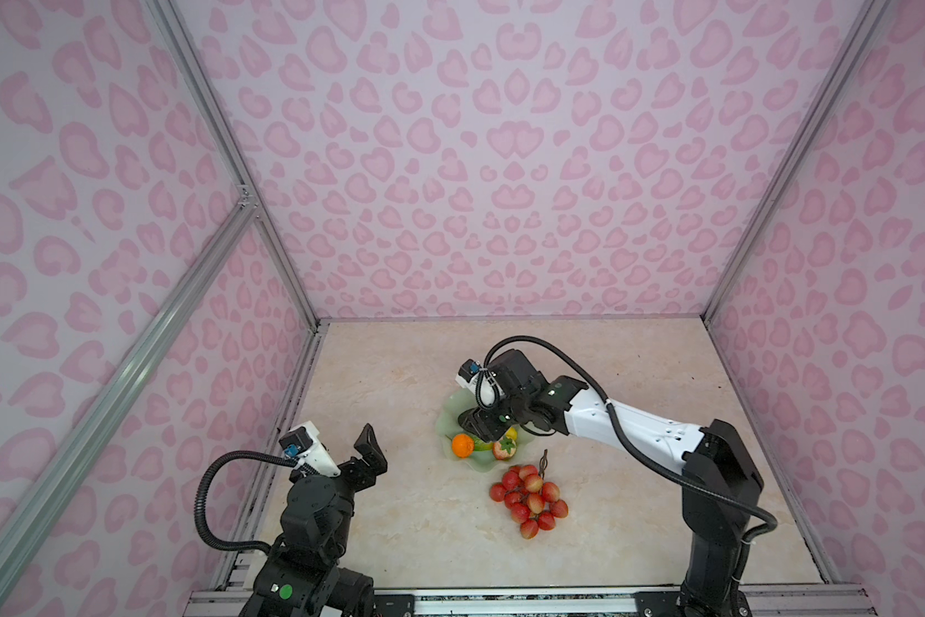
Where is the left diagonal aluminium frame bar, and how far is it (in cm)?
(244, 211), 90.4 cm
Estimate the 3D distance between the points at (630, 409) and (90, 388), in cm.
77.0
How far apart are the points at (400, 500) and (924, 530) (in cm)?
91.9
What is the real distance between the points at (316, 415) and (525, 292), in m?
0.65
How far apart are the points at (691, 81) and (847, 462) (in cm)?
80.7
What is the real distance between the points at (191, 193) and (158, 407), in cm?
40.8
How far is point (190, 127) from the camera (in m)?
0.78
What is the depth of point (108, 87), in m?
0.62
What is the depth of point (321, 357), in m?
1.16
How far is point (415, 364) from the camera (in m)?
1.13
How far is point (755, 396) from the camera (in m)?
1.09
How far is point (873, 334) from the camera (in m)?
0.75
